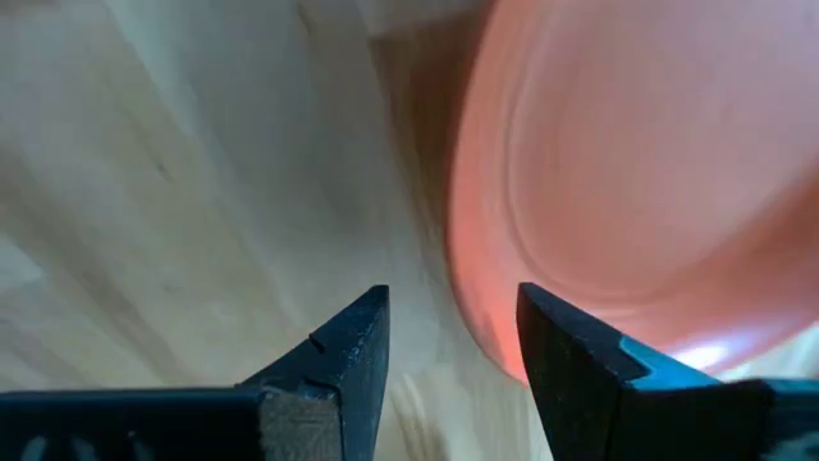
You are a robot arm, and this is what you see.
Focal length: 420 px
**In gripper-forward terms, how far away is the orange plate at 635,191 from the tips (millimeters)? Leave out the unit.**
37

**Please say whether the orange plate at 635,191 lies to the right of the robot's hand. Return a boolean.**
true

